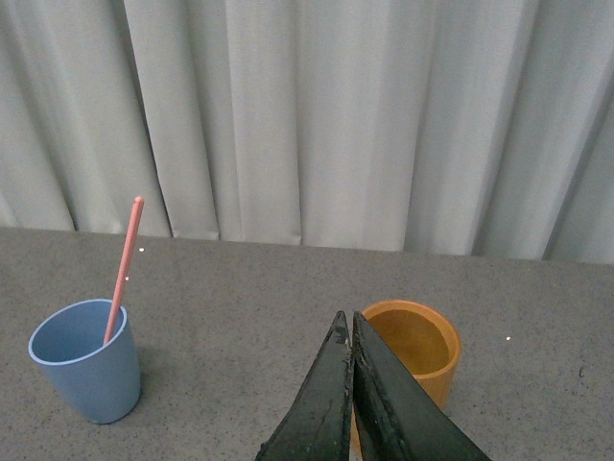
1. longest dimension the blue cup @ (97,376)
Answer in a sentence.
The longest measurement of the blue cup @ (97,376) is around 117 millimeters.
